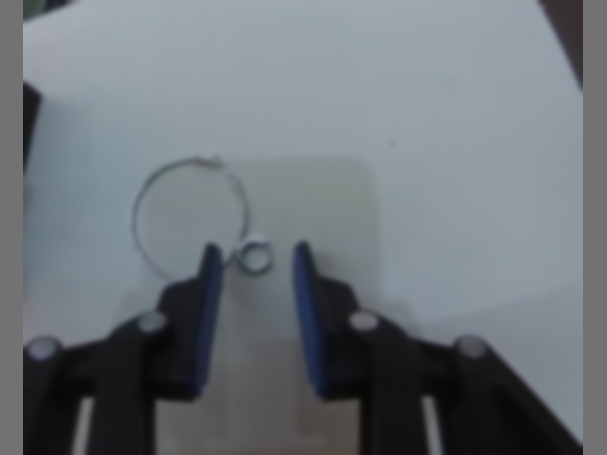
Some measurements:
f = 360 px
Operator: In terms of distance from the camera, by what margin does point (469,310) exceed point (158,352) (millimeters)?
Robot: 56
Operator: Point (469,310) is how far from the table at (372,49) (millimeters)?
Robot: 118
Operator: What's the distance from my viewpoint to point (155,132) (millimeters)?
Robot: 150
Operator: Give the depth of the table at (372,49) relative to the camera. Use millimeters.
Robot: 147
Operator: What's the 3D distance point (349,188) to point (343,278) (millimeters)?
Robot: 35
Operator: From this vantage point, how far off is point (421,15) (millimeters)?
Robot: 147
